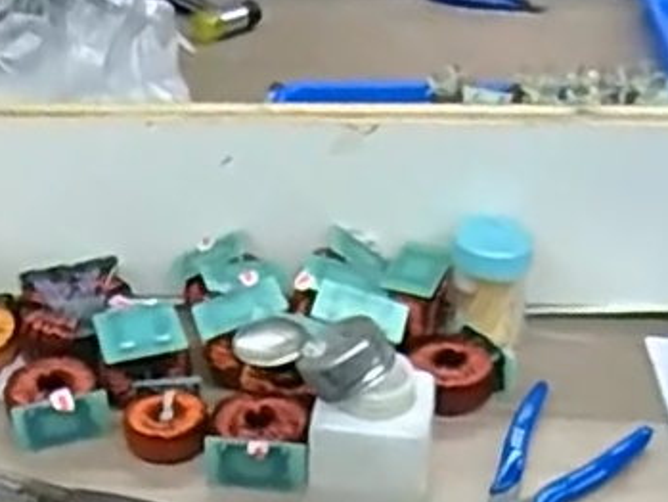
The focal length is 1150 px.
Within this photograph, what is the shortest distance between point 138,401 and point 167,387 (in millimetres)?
18

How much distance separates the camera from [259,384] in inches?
24.55

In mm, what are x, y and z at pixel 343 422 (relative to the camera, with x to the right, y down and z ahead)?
(4, 75, 505)

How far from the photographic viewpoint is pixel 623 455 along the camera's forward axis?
61.4 cm

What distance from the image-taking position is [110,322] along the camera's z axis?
25.30 inches

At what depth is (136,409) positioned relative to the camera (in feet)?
2.014

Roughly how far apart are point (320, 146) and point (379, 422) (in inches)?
8.58

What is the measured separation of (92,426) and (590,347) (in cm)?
29.8

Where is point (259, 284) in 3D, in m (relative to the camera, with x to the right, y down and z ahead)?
(-0.043, 0.019, 0.648)

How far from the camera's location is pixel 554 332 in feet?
2.333

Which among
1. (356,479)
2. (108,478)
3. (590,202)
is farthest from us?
(590,202)

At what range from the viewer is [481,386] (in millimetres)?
637

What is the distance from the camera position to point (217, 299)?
644 mm

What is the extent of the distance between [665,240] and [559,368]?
10.1 centimetres

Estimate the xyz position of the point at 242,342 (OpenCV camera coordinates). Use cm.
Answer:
(-4.3, 4.2, 53.4)

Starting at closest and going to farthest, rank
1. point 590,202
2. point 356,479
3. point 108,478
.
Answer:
1. point 356,479
2. point 108,478
3. point 590,202

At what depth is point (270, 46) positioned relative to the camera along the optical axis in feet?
3.972

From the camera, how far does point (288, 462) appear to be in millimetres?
577

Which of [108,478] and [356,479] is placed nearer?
[356,479]

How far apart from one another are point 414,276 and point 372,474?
0.191 metres

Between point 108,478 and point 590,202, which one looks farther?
point 590,202

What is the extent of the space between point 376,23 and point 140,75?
439 mm
